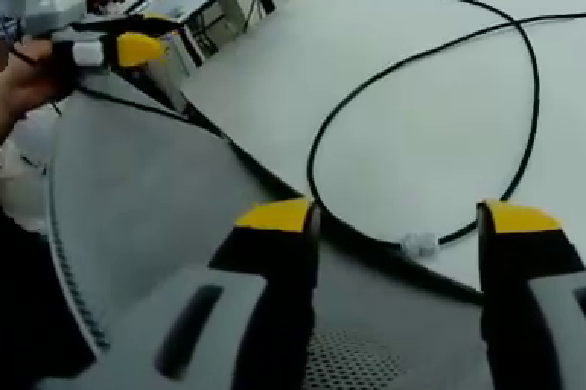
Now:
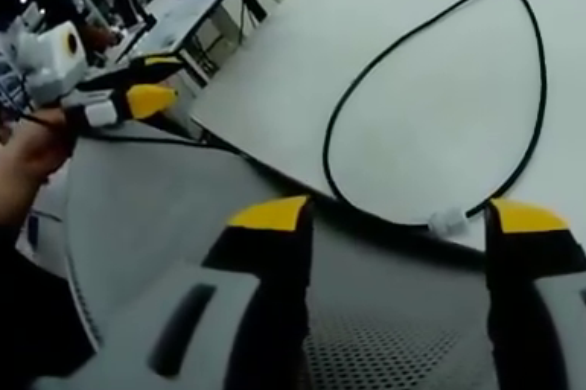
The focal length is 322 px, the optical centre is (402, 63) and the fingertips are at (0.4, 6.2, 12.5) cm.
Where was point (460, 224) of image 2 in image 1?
[431, 249]
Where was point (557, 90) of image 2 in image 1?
[545, 139]
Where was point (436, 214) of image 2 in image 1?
[410, 235]
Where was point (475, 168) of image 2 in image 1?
[455, 197]
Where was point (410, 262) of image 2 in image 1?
[381, 278]
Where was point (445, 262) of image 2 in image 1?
[414, 284]
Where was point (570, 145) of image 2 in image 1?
[549, 191]
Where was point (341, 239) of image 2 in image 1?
[323, 246]
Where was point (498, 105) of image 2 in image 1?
[486, 144]
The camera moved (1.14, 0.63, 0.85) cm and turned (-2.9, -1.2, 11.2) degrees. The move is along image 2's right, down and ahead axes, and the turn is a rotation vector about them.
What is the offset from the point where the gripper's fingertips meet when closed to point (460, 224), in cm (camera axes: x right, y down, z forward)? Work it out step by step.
In image 1: (431, 249)
Lens distortion: too large to triangulate
Estimated depth ≈ 24.7 cm
Right of the camera ≈ 4.9 cm
Down from the camera ≈ 13.7 cm
Offset = (right, down, depth) - fingertips = (4.9, 13.7, 24.7) - (0.4, 6.2, 12.5) = (4.5, 7.5, 12.2) cm
Between the fingers? no
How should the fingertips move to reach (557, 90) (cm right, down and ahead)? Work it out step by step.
In image 1: (545, 139)
Lens distortion: too large to triangulate
Estimated depth ≈ 30.5 cm
Right of the camera ≈ 16.1 cm
Down from the camera ≈ 2.8 cm
Offset = (right, down, depth) - fingertips = (16.1, 2.8, 30.5) - (0.4, 6.2, 12.5) = (15.7, -3.4, 18.0) cm
Between the fingers? no
